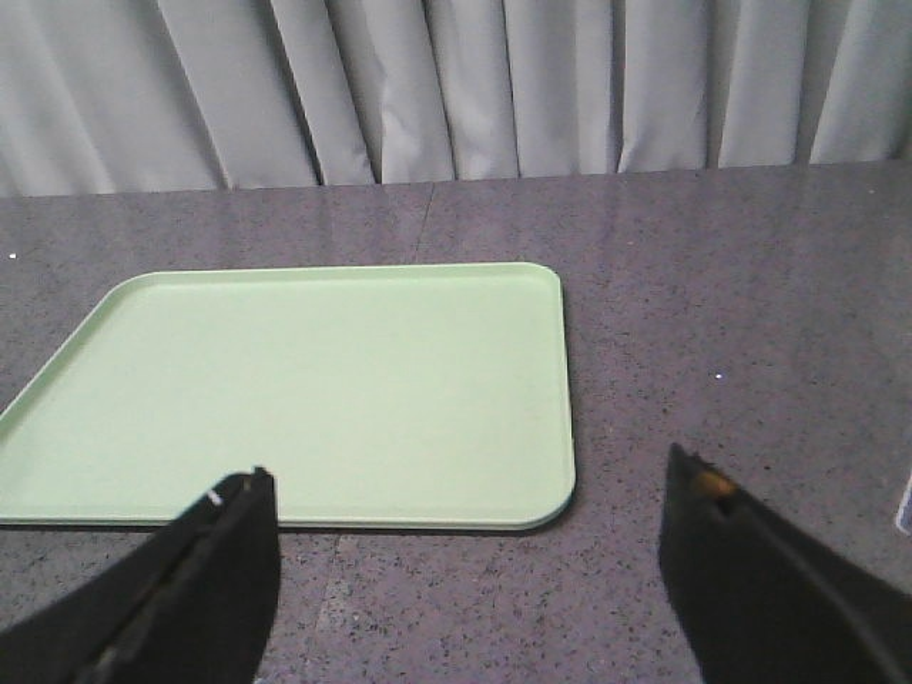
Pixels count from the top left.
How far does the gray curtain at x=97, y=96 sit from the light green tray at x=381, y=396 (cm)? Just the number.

51.9

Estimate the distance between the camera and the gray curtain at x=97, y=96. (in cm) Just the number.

74.8

